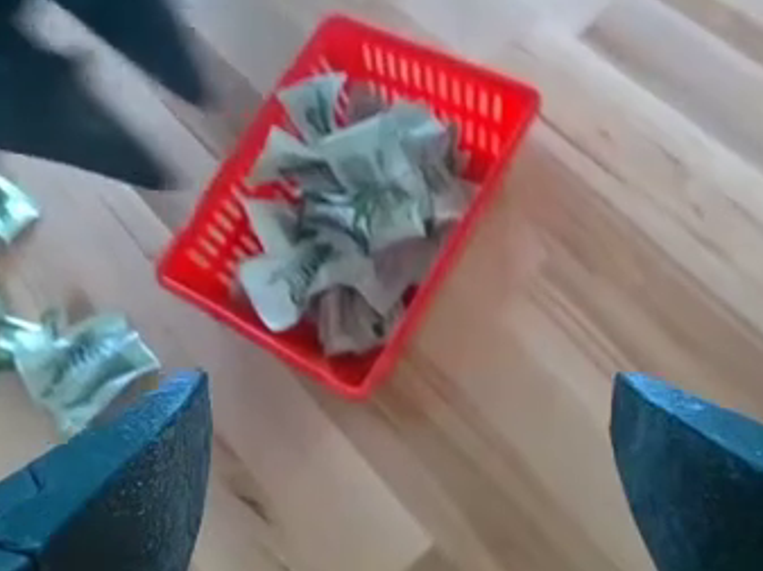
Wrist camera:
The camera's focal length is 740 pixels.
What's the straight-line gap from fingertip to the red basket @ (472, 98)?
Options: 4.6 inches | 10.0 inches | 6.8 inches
10.0 inches
